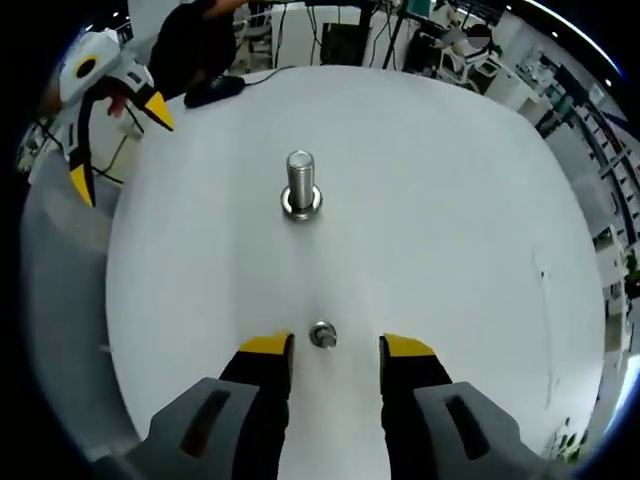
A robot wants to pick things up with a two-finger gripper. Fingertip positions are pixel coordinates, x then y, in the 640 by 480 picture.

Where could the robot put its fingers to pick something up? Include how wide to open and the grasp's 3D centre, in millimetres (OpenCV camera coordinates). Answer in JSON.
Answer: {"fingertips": [[275, 181], [328, 189]], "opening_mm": 42, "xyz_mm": [-21, -46, 161]}

